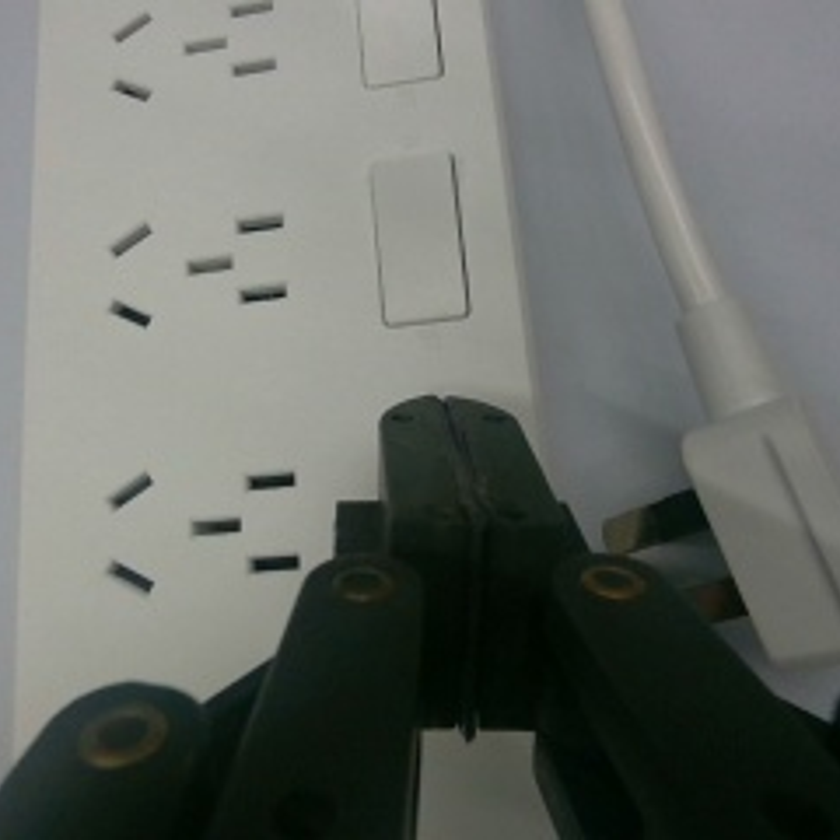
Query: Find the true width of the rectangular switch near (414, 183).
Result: 13 millimeters
